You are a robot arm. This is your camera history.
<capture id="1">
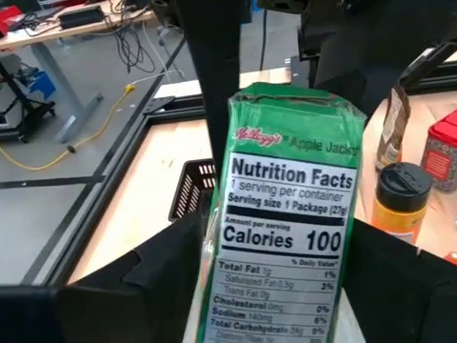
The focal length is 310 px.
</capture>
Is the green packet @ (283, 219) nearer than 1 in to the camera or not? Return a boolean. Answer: False
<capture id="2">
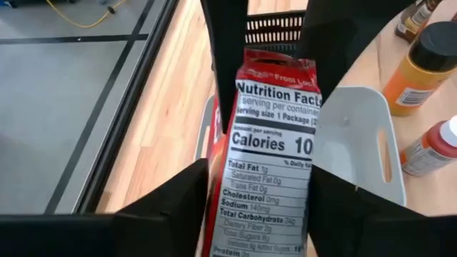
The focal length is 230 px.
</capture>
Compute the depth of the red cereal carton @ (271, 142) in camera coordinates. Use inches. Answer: 3 in.
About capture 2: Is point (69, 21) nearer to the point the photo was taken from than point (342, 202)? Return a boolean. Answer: False
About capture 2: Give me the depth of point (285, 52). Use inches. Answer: 15 in.
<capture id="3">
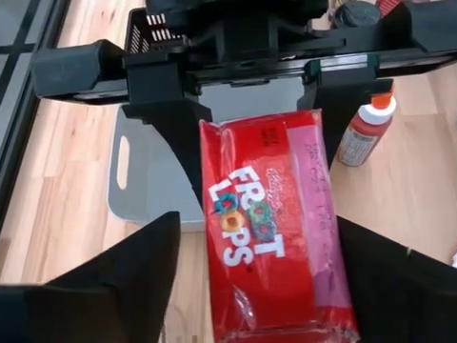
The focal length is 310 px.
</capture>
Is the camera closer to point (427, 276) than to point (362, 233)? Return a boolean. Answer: True
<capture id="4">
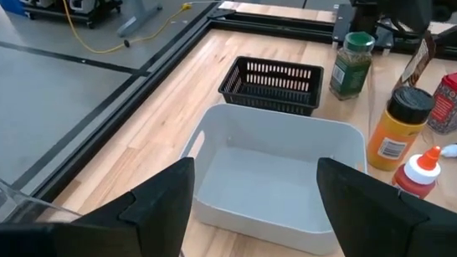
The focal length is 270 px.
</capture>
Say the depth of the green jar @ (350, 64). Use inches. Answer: 17 in.
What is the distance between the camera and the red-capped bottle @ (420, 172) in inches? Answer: 10 in.
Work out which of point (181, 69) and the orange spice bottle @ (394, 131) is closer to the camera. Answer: The orange spice bottle @ (394, 131).
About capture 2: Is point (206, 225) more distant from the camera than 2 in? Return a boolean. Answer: True
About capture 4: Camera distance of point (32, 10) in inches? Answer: 108 in.
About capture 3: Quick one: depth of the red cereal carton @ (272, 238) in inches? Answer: 3 in.
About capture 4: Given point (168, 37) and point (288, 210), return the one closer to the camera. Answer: Point (288, 210).
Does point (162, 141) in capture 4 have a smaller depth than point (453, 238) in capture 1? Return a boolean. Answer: False
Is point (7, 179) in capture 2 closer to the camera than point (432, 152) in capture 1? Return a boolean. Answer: False
